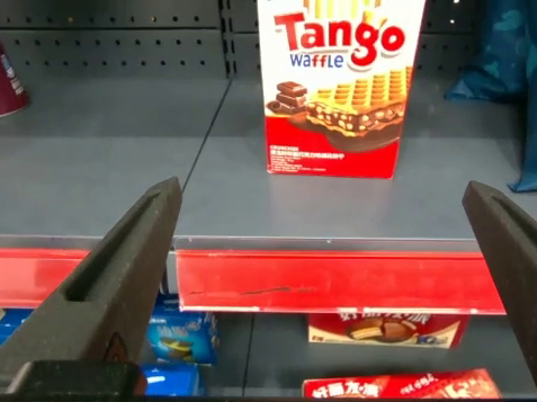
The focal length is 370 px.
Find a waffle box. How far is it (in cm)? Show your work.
Position in the image: (337, 83)
Edges: (262, 88), (409, 88)
Apparent size = 409 - 262 = 147 px
Real size ≈ 9.7 cm
Distance from the camera = focal length × real size / apparent size = 370 × 9.7 / 147 = 24.4 cm
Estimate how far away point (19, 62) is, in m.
0.461
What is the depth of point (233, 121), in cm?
36.3
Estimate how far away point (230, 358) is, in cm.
63.4
